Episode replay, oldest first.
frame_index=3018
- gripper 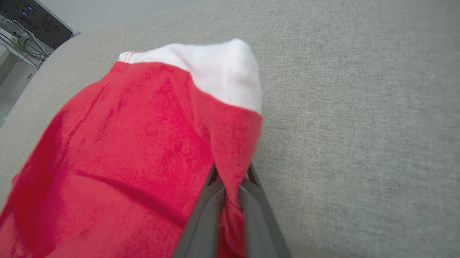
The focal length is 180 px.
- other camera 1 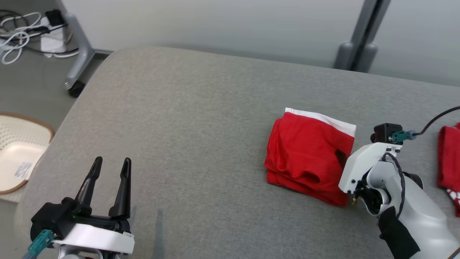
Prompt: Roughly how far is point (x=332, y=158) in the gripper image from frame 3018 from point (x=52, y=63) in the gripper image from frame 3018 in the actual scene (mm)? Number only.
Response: 539

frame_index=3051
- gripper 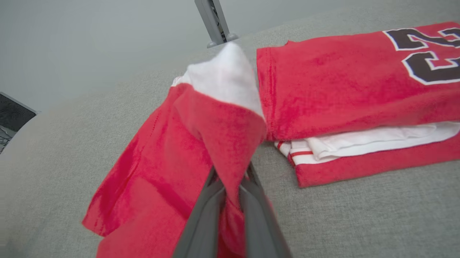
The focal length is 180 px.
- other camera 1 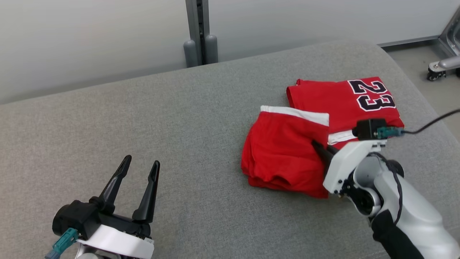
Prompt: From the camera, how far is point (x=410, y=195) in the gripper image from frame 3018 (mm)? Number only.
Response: 91

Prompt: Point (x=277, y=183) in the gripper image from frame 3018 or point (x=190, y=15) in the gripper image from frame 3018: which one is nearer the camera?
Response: point (x=277, y=183) in the gripper image from frame 3018

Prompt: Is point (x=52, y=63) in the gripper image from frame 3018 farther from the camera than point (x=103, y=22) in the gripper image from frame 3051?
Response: no

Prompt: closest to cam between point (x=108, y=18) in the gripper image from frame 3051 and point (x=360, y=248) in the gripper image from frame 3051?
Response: point (x=360, y=248) in the gripper image from frame 3051

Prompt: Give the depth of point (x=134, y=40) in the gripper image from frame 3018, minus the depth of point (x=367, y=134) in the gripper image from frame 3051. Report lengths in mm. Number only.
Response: 118

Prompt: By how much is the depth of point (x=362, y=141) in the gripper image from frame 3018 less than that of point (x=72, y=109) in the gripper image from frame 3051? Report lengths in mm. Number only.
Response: 294

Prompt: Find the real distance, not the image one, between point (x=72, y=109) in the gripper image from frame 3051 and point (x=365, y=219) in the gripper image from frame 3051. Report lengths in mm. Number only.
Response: 558

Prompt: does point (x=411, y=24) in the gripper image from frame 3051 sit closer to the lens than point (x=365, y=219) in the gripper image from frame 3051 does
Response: no

